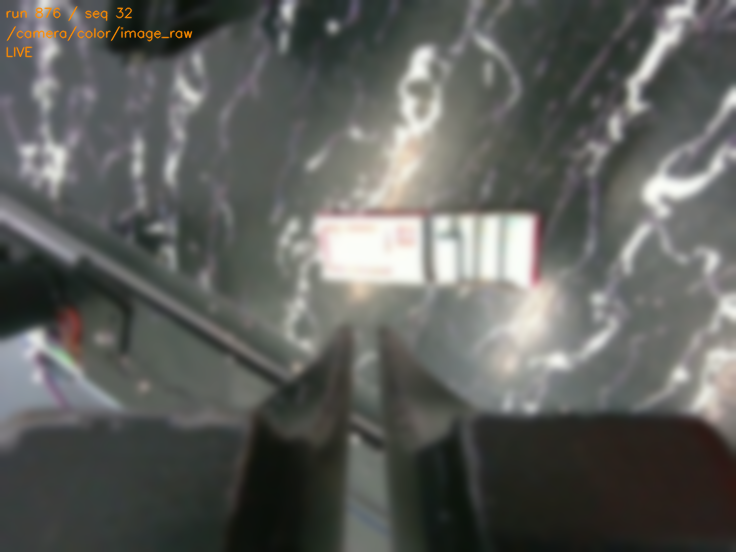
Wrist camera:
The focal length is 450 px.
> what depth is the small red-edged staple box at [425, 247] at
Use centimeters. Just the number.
24.8
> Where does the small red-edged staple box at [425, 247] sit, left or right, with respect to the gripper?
right
